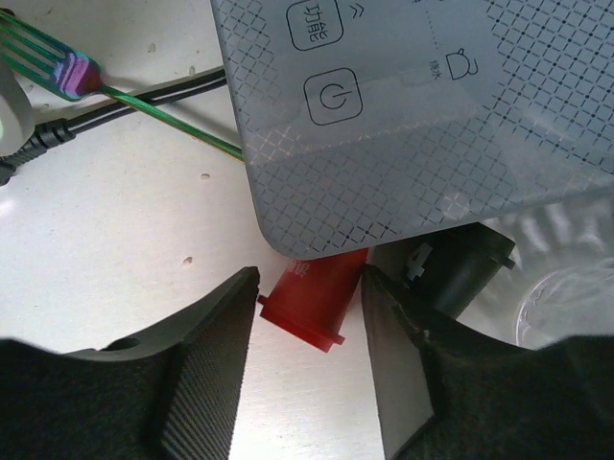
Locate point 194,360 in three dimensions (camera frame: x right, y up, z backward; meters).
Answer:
(-0.023, -0.026, -0.075)

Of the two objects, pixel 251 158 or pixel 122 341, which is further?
pixel 251 158

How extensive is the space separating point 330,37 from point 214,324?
0.09 meters

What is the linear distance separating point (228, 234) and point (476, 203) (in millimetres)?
102

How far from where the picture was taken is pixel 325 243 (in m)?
0.12

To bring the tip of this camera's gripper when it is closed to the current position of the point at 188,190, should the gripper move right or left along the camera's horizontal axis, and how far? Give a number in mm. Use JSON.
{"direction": "left", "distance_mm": 49}

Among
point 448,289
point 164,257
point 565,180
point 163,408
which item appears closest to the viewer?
point 163,408

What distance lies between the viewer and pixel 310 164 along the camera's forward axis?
0.12 m

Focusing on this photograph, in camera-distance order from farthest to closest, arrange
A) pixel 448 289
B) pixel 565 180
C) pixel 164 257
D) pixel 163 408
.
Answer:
pixel 164 257, pixel 448 289, pixel 565 180, pixel 163 408

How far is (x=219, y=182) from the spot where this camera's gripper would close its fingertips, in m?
0.06

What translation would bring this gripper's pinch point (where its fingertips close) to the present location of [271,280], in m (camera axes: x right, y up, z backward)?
(-0.011, -0.003, -0.015)

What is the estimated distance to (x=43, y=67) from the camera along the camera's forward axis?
17.1 cm

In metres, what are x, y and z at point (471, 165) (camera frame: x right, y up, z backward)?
(0.048, 0.020, -0.112)

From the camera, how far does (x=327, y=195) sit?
116 mm

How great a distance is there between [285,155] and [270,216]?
19 millimetres

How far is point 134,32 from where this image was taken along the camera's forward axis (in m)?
0.18

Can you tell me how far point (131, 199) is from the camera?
0.17 meters

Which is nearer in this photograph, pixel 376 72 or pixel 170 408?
pixel 170 408

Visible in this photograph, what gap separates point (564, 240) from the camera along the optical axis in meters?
0.15

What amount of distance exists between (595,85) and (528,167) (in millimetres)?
30

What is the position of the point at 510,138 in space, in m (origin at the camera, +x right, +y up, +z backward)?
(0.060, 0.028, -0.111)

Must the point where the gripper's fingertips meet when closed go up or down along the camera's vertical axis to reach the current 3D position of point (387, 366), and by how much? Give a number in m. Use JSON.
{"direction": "down", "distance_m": 0.017}

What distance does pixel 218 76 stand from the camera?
0.17 meters

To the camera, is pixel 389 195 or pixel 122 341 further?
pixel 389 195

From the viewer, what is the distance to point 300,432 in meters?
0.16

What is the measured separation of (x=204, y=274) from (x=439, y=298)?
0.324ft
